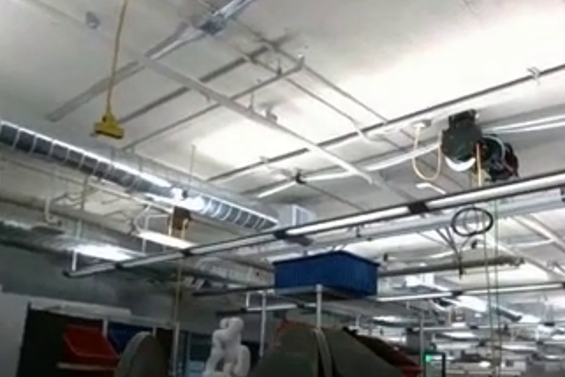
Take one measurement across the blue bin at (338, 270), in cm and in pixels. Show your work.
True span: about 61.6 cm
Edge pixels: (275, 267), (376, 276)
Span in pixels = sqrt((376 - 275)^2 + (276 - 267)^2) = 101 px
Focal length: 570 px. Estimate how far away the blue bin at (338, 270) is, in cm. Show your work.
Distance from the camera = focal length * true span / span in pixels = 570 * 61.6 / 101 = 347.6 cm
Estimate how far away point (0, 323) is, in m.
4.84
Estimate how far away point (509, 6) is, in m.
2.81
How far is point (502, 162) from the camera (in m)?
3.96
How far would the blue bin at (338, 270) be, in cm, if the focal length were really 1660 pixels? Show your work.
Distance from the camera = focal length * true span / span in pixels = 1660 * 61.6 / 101 = 1012.4 cm
